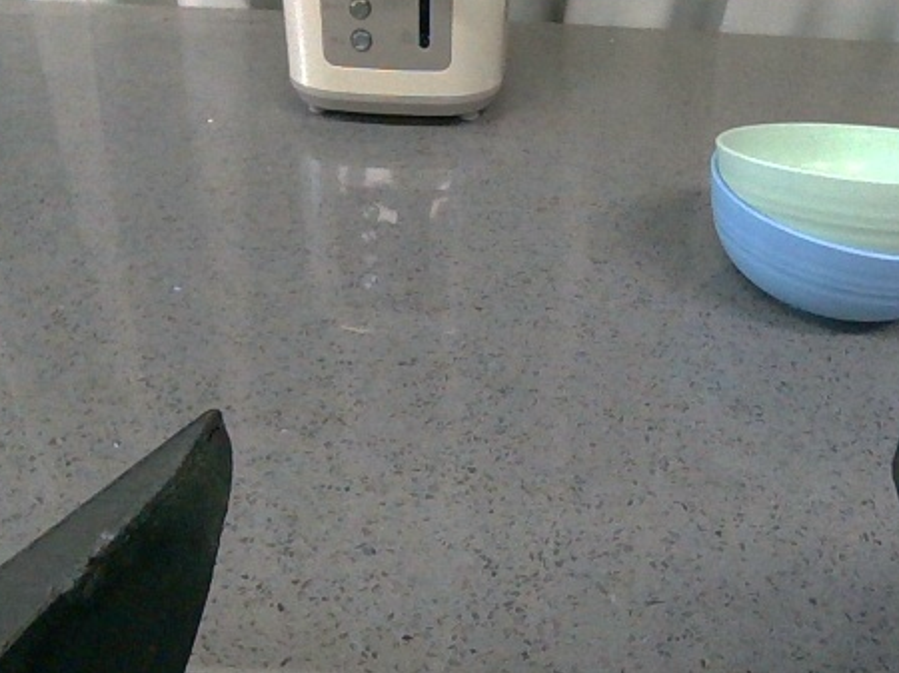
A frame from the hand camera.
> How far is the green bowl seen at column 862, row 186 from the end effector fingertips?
10.2 inches
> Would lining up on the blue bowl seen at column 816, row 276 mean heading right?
yes
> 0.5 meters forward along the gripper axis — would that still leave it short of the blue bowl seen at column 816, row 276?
no
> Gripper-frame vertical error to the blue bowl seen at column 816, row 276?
4.0 inches down
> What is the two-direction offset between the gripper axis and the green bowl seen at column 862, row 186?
5.6 inches right and 2.2 inches down
